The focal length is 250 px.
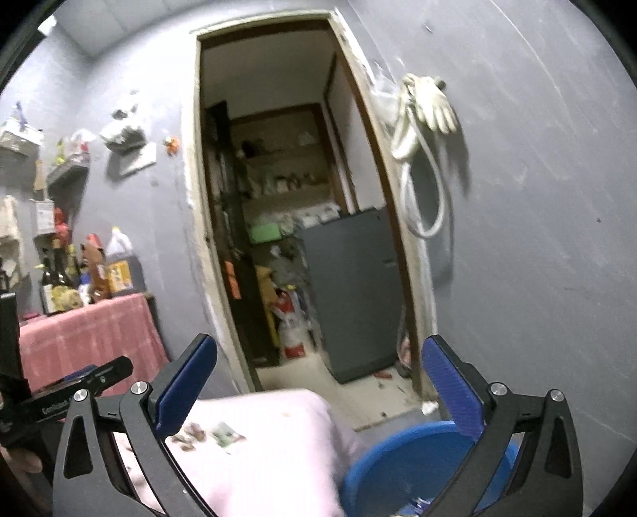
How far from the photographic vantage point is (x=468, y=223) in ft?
2.128

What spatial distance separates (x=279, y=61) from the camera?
4.094ft

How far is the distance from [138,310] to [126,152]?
61.4cm

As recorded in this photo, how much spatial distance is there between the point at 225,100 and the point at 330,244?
1465mm

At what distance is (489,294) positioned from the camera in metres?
0.605

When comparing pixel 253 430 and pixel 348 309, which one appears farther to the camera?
pixel 348 309

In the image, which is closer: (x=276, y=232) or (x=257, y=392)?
(x=257, y=392)

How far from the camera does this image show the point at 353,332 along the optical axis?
117.7 centimetres

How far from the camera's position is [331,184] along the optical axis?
2000 millimetres

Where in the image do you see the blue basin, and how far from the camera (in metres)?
(398, 465), 0.312 metres

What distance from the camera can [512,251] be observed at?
0.484 metres

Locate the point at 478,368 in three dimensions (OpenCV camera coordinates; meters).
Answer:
(0.581, 0.369, 0.676)

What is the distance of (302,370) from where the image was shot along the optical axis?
1.463 m

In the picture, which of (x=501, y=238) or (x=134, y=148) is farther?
(x=134, y=148)

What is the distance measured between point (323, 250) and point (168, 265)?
0.679 meters

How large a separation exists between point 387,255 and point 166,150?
109.3cm

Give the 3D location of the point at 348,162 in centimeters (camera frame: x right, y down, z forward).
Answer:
(25.4, -80.2, 177.3)

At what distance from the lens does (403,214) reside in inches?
26.28
